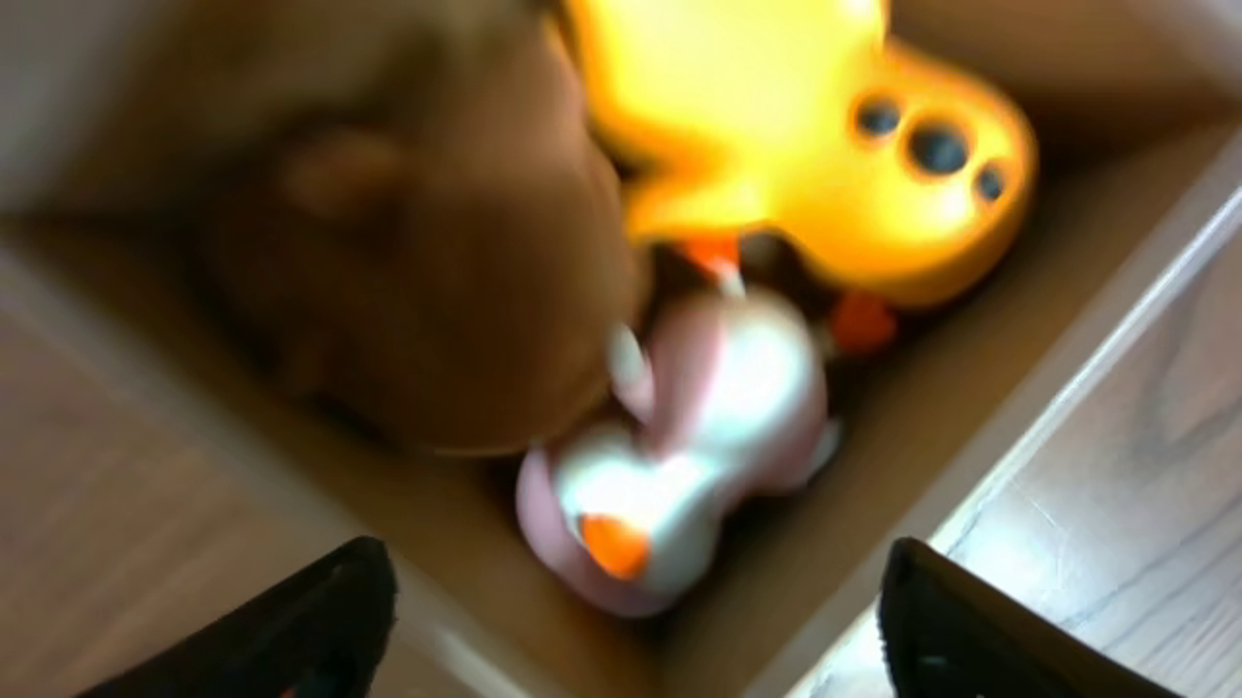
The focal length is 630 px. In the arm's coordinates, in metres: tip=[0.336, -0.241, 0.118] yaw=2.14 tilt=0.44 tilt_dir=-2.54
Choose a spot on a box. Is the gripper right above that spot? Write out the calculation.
Box: at (144, 80)
Spot straight below the gripper: (625, 481)
Error right in the image: about -0.104 m
Error up in the image: about 0.090 m
Image right, in the arm's axes = (cos(yaw), sin(yaw)) = (cos(2.14), sin(2.14)) = (-0.539, 0.842)
Image up, in the arm's axes = (-sin(yaw), cos(yaw)) = (-0.842, -0.539)
Move = error right * image right + error up * image up = -0.104 * (-0.539, 0.842) + 0.090 * (-0.842, -0.539) = (-0.020, -0.136) m
Goal = tip + move = (0.336, -0.241) + (-0.020, -0.136) = (0.316, -0.377) m
Length of the move = sqrt((-0.020)^2 + (-0.136)^2) = 0.137 m
Lined up (within 0.02 m)? 0.137 >= 0.02, so no
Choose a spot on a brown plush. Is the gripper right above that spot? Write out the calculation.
Brown plush: at (420, 258)
Spot straight below the gripper: (625, 481)
Error right in the image: about -0.046 m
Error up in the image: about 0.053 m
Image right, in the arm's axes = (cos(yaw), sin(yaw)) = (cos(2.14), sin(2.14)) = (-0.539, 0.842)
Image up, in the arm's axes = (-sin(yaw), cos(yaw)) = (-0.842, -0.539)
Move = error right * image right + error up * image up = -0.046 * (-0.539, 0.842) + 0.053 * (-0.842, -0.539) = (-0.020, -0.067) m
Goal = tip + move = (0.336, -0.241) + (-0.020, -0.067) = (0.316, -0.308) m
Length of the move = sqrt((-0.020)^2 + (-0.067)^2) = 0.070 m
Lined up (within 0.02 m)? 0.070 >= 0.02, so no
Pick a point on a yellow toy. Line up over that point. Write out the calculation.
Yellow toy: at (804, 132)
Spot straight below the gripper: (625, 481)
Error right in the image: about 0.041 m
Error up in the image: about 0.084 m
Image right, in the arm's axes = (cos(yaw), sin(yaw)) = (cos(2.14), sin(2.14)) = (-0.539, 0.842)
Image up, in the arm's axes = (-sin(yaw), cos(yaw)) = (-0.842, -0.539)
Move = error right * image right + error up * image up = 0.041 * (-0.539, 0.842) + 0.084 * (-0.842, -0.539) = (-0.093, -0.011) m
Goal = tip + move = (0.336, -0.241) + (-0.093, -0.011) = (0.243, -0.252) m
Length of the move = sqrt((-0.093)^2 + (-0.011)^2) = 0.094 m
Lined up to begin with (within 0.02 m)? 0.094 >= 0.02, so no
